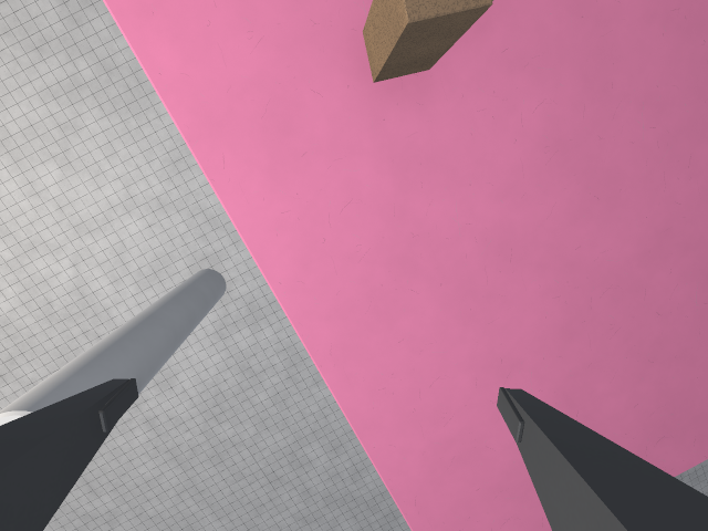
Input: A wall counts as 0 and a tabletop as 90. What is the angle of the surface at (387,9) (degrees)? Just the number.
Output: 0
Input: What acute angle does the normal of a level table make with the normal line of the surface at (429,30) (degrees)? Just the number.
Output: 90
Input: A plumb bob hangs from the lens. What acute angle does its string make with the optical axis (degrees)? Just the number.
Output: 12
